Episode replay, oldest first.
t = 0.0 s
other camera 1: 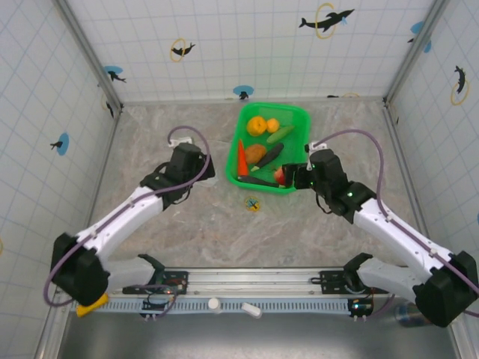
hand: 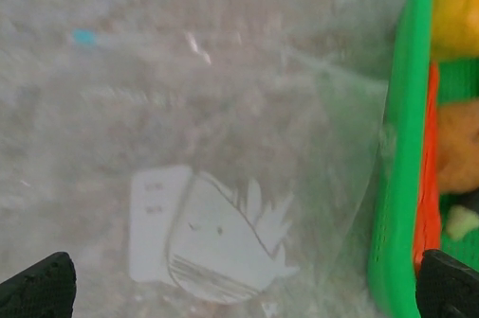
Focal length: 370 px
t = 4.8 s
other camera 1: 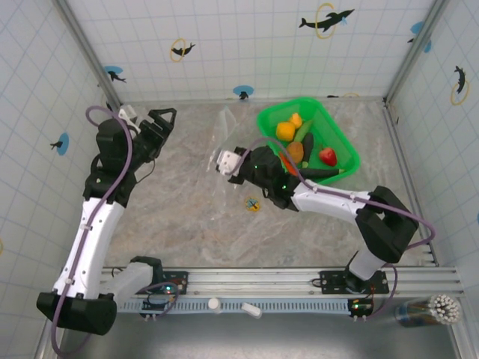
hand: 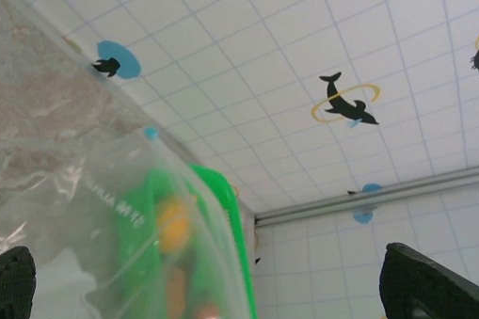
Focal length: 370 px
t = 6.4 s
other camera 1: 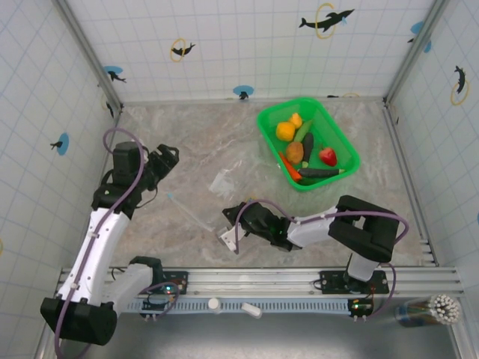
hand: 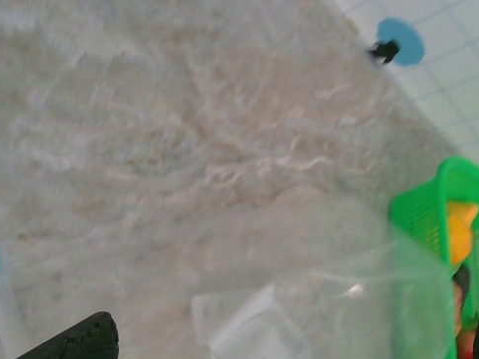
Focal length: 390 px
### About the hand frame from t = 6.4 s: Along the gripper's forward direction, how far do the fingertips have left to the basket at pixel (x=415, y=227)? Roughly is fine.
About 14 inches

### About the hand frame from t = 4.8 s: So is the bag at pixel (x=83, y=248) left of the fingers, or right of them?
Left

